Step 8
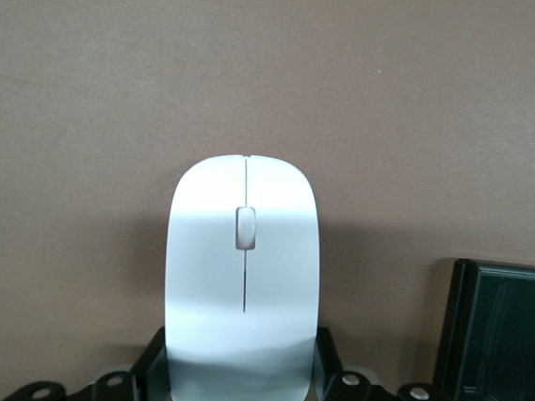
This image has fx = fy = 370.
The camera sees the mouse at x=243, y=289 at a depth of 129 millimetres.
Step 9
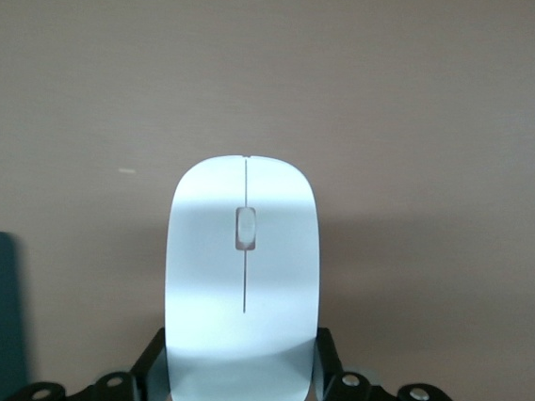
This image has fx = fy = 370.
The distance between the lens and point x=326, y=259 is 235 millimetres.
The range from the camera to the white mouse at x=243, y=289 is 133 millimetres.
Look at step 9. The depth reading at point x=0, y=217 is 220 millimetres.
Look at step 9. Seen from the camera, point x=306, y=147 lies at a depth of 232 millimetres.
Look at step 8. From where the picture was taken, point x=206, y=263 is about 129 millimetres away.
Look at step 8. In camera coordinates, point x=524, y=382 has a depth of 161 millimetres.
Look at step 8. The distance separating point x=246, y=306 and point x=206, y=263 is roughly 21 millimetres.
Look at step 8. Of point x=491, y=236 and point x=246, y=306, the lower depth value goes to point x=246, y=306.
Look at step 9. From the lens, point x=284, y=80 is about 229 millimetres away.
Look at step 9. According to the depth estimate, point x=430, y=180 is 238 millimetres from the camera.
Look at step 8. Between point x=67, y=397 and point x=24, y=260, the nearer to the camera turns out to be point x=67, y=397.
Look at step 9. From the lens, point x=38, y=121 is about 219 millimetres away.
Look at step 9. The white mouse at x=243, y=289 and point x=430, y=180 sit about 162 millimetres from each other.
